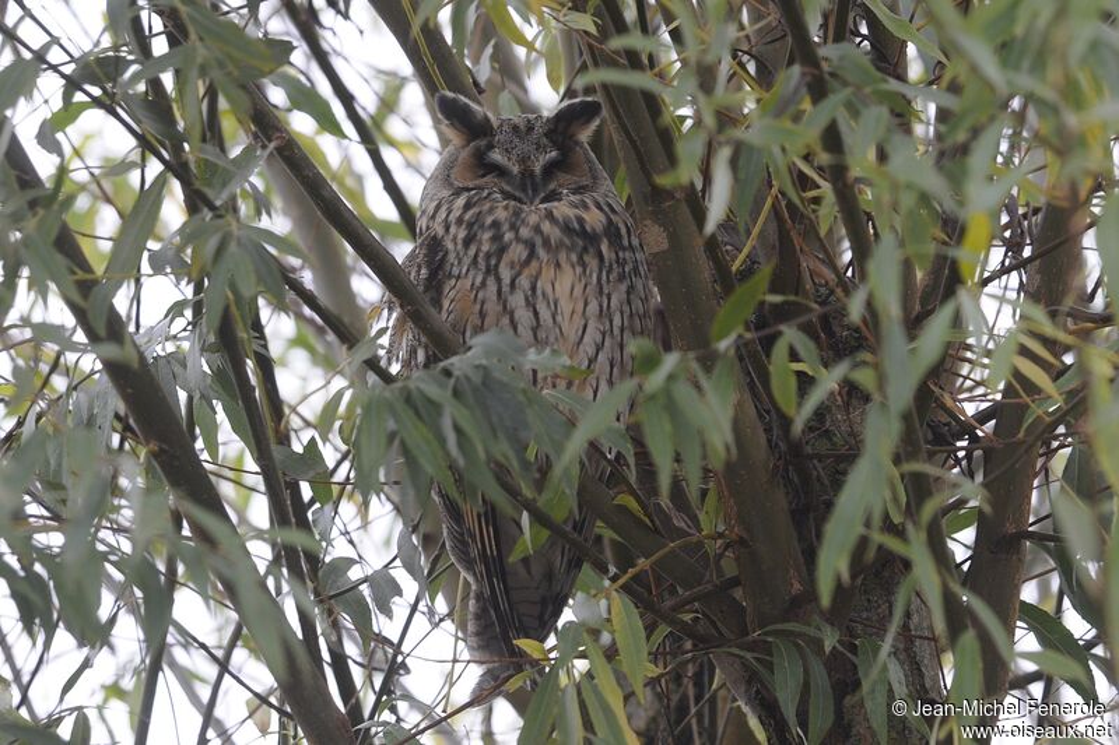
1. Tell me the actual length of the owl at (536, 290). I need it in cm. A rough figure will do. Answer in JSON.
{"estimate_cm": 37}
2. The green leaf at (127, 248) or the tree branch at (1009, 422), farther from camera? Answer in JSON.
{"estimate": "tree branch"}
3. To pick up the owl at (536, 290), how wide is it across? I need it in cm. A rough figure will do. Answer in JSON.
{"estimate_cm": 16}
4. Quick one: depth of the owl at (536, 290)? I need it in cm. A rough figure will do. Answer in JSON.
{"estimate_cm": 127}
